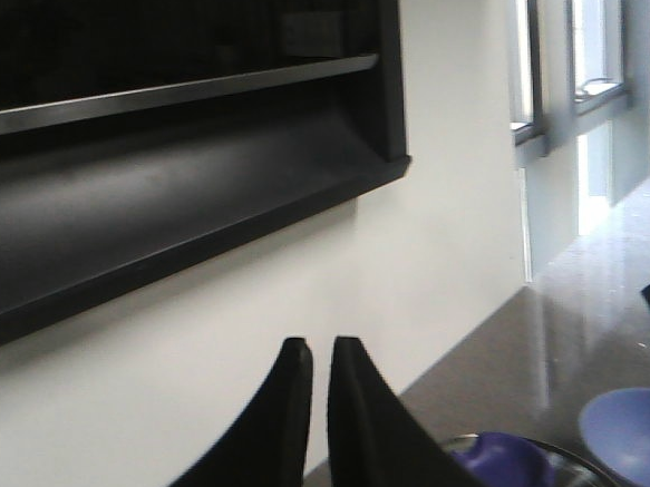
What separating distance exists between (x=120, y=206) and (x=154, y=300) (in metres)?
0.104

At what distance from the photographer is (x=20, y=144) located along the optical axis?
34.6 cm

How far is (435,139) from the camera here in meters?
0.717

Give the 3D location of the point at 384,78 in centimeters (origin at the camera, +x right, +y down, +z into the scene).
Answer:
(5.6, -15.7, 51.7)

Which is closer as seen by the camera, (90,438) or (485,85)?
(90,438)

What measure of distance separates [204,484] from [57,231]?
0.329m

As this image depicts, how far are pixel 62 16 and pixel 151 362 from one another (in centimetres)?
27.0

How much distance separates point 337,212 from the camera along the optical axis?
0.603m

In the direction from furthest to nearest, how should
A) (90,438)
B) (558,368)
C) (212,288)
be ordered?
1. (558,368)
2. (212,288)
3. (90,438)

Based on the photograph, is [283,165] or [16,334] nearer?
[16,334]

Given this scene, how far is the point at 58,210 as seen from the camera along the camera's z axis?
356mm

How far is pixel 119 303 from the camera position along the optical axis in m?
0.434

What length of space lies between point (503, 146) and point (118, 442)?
67.6 centimetres

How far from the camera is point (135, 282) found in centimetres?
37.2

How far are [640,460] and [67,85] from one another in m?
0.599

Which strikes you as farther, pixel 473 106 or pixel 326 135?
pixel 473 106

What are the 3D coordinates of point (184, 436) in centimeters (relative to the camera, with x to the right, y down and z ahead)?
(-12.4, 17.0, 49.5)

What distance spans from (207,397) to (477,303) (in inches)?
19.04

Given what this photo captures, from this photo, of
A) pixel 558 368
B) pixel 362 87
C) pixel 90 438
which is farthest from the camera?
pixel 558 368

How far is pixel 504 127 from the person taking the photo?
2.791 feet

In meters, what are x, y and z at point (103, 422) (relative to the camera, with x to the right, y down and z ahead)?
(-0.173, 0.139, 0.437)

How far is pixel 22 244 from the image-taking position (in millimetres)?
338

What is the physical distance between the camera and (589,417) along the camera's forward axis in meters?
0.558
